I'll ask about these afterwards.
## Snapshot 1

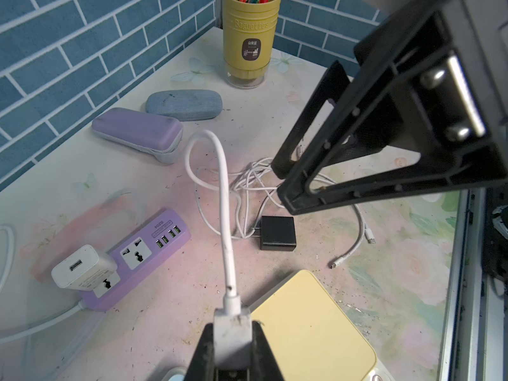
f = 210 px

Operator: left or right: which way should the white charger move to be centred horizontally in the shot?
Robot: Right
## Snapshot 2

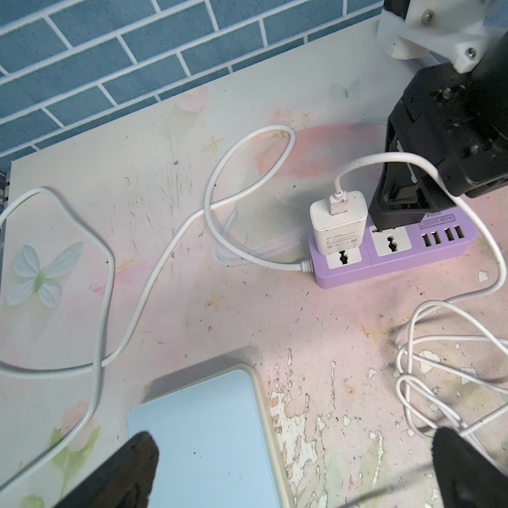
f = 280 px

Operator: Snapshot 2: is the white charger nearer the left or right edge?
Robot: Right
